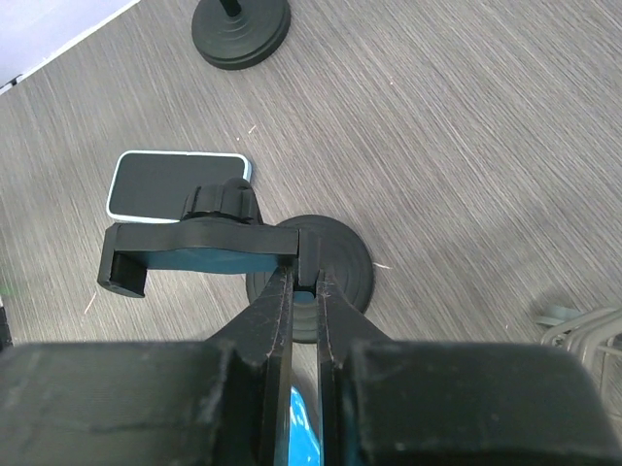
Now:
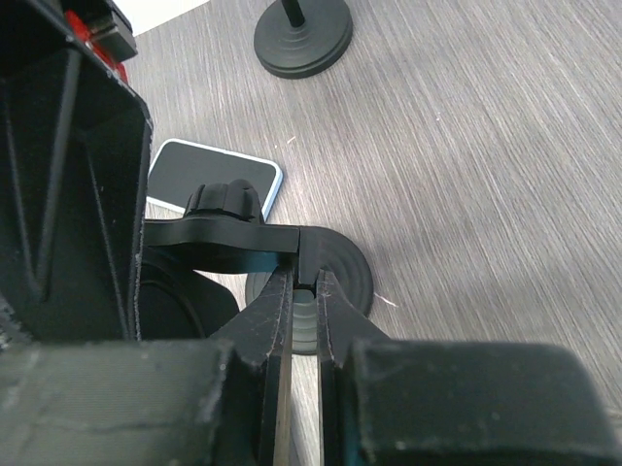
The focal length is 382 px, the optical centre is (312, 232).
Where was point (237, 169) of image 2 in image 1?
[204, 168]
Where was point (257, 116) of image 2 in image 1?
[211, 112]
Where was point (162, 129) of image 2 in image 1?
[115, 143]
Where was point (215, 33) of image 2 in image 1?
[149, 36]
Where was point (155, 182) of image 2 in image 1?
[119, 198]
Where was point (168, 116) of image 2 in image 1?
[118, 129]
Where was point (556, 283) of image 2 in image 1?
[531, 215]
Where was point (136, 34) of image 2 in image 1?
[63, 51]
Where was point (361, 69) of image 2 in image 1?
[306, 48]
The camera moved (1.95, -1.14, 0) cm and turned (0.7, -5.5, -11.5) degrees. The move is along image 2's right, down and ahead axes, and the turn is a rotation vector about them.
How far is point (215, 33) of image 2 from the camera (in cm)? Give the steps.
Same point in image 1: (149, 36)
Lens distortion: small
Without the rotation = (149, 36) rotated by (-0.7, 5.5, 11.5) degrees = (231, 24)
Shift in x = 231 - 215 = 16 px
Pixels from centre = 231 - 312 = -81 px
Depth = (focal length * move right - pixels from centre * move ahead) / shift = (382 * 1.95 - (-81) * 0) / 16 = (744.9 - 0) / 16 = 744.9 / 16 = 46.6 cm
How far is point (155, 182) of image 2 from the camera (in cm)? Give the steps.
Same point in image 1: (119, 198)
Lens distortion: small
Without the rotation = (119, 198) rotated by (-0.7, 5.5, 11.5) degrees = (173, 171)
Shift in x = 173 - 155 = 18 px
Pixels from centre = 173 - 312 = -139 px
Depth = (focal length * move right - pixels from centre * move ahead) / shift = (382 * 1.95 - (-139) * 0) / 18 = (744.9 - 0) / 18 = 744.9 / 18 = 41.4 cm
